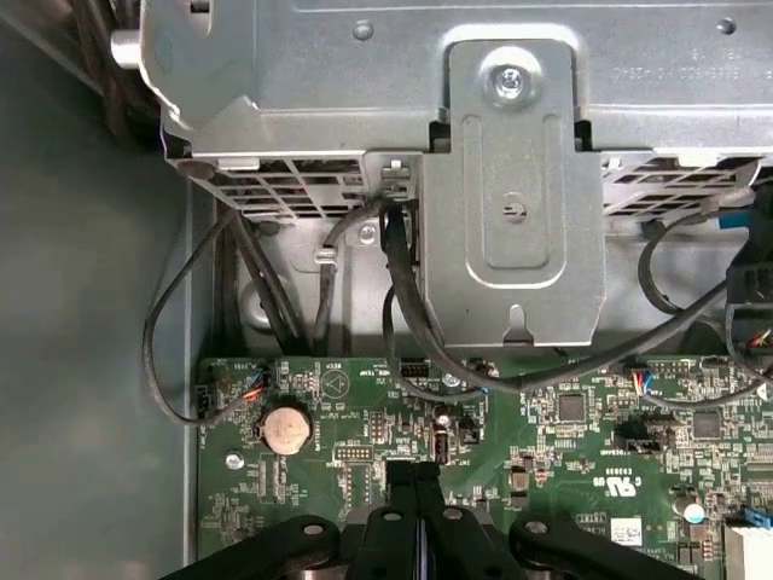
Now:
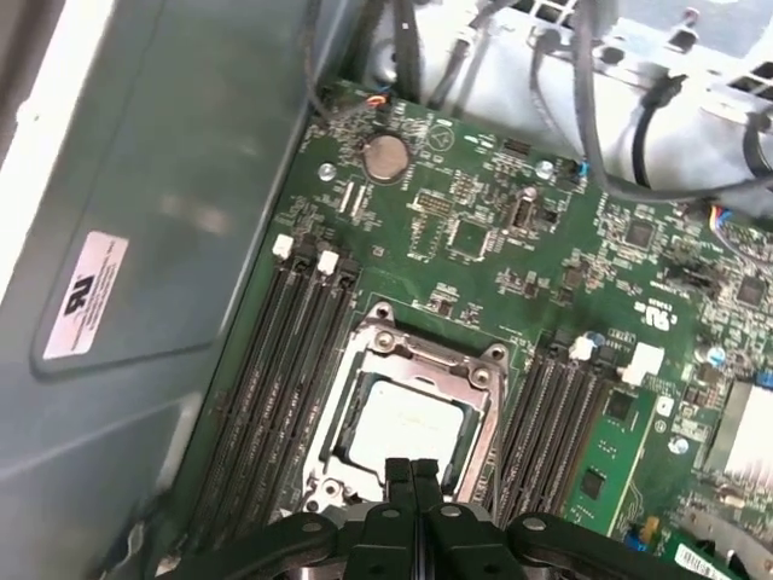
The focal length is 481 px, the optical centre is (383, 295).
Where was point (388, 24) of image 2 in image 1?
[246, 272]
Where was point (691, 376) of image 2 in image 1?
[677, 533]
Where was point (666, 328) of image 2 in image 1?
[633, 493]
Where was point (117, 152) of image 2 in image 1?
out of view
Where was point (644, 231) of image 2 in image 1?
[575, 403]
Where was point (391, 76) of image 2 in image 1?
[267, 323]
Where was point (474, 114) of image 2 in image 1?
[363, 334]
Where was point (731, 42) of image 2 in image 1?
[569, 327]
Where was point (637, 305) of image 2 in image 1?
[595, 480]
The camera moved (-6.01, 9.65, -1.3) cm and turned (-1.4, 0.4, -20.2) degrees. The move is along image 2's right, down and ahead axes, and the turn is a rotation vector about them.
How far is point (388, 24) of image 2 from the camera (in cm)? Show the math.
In image 1: (246, 272)
Lens distortion: small
Corrected for the turn = (246, 272) rotated by (1.4, -0.4, 20.2) degrees = (261, 214)
Disparity in y = 214 - 24 = 190 px
Pixels from centre = 214 - 295 = -81 px
Depth = (focal length · move down - pixels from centre · move ahead) / disparity = (481 · 9.65 - (-81) · (-1.3)) / 190 = (4641.65 - 105.3) / 190 = 4536.35 / 190 = 23.9 cm
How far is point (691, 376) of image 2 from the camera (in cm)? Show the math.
In image 1: (677, 533)
Lens distortion: small
Corrected for the turn = (677, 533) rotated by (1.4, -0.4, 20.2) degrees = (572, 602)
Disparity in y = 602 - 376 = 226 px
Pixels from centre = 602 - 295 = 307 px
Depth = (focal length · move down - pixels from centre · move ahead) / disparity = (481 · 9.65 - 307 · (-1.3)) / 226 = (4641.65 - (-399.1)) / 226 = 5040.75 / 226 = 22.3 cm
